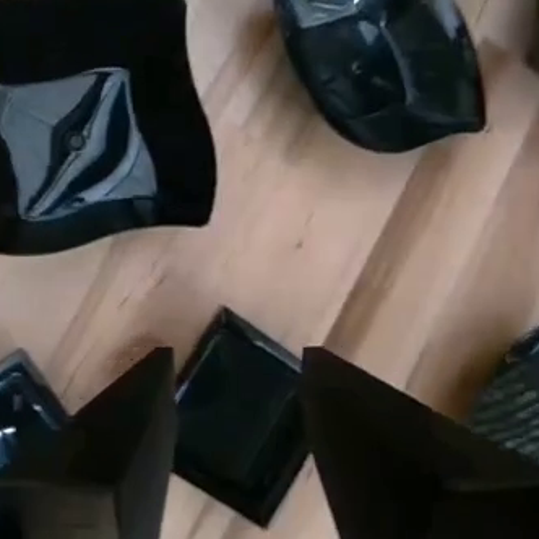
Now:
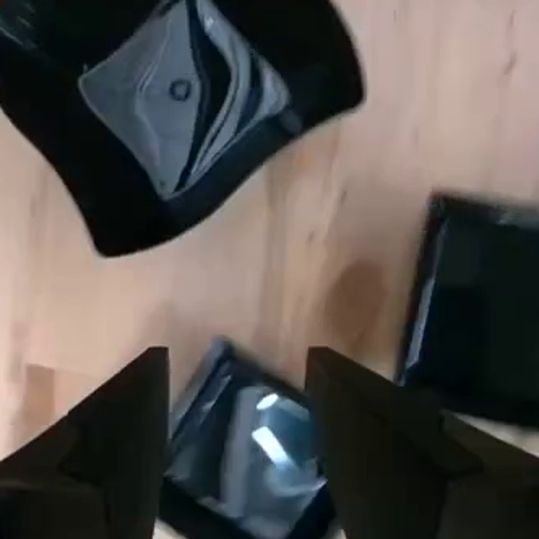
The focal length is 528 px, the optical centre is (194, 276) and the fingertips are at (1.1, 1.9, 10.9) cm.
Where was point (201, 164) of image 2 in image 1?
[68, 206]
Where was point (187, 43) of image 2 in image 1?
[101, 111]
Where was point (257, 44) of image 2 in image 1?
[147, 141]
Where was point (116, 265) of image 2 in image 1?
out of view
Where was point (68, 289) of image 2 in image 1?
out of view
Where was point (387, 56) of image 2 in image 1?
[228, 201]
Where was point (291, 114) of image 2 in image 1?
[149, 205]
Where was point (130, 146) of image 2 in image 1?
[14, 162]
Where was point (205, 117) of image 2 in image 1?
[88, 173]
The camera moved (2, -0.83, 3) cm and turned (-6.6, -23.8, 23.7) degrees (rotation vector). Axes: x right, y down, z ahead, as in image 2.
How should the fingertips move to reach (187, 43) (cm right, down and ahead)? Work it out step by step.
Same point in image 1: (101, 111)
Lens distortion: small
Corrected for the turn = (101, 111) rotated by (6.6, 23.8, -23.7) degrees = (244, 53)
Parallax in x = 244 - 187 = 57 px
Pixels from centre = 244 - 194 = 50 px
Depth = (focal length * move right - pixels from centre * move ahead) / parallax = (528 * 2 - 50 * 3) / 57 = (1056 - 150) / 57 = 906 / 57 = 15.9 cm
Right of the camera = (x - centre x) * depth / focal length = (187 - 194) * 15.9 / 528 = -0.2 cm
Down from the camera = (y - centre y) * depth / focal length = (43 - 276) * 15.9 / 528 = -7.0 cm
Offset = (right, down, depth) - fingertips = (-0.2, -7.0, 15.9) - (1.1, 1.9, 10.9) = (-1.3, -8.9, 5.0) cm
Is that point where the fingertips would close? no
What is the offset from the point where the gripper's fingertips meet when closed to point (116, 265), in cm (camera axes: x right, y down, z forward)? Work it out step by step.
Same point in image 1: out of view, so can't triangulate
Depth by eye: about 18.3 cm
Right of the camera = (x - centre x) * depth / focal length = (116 - 194) * 18.3 / 528 = -2.7 cm
Down from the camera = (y - centre y) * depth / focal length = (265 - 276) * 18.3 / 528 = -0.4 cm
Offset = (right, down, depth) - fingertips = (-2.7, -0.4, 18.3) - (1.1, 1.9, 10.9) = (-3.8, -2.3, 7.4) cm
Is that point where the fingertips would close? no
